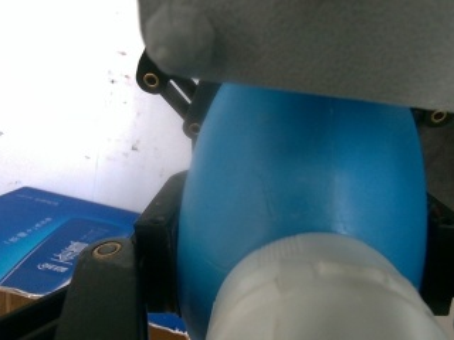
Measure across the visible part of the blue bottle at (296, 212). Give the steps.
Physical span ≈ 6.1 cm
Edges: (180, 212), (424, 212)
Span in the image = 424 - 180 = 244 px
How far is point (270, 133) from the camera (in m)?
0.070
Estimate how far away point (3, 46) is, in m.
0.329
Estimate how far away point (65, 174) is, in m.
0.367
